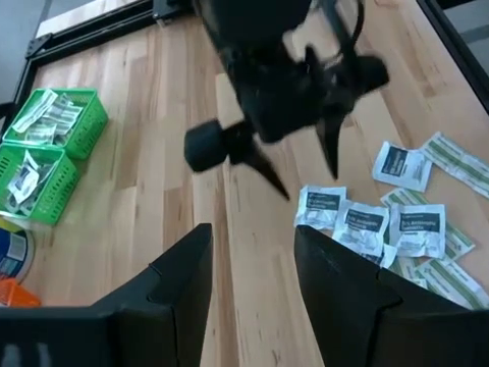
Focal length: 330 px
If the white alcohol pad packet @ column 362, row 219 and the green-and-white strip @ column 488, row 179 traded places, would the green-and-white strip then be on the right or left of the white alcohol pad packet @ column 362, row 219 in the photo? left
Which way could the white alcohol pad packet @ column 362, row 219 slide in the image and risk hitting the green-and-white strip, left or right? right
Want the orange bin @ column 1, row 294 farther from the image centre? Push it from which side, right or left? right
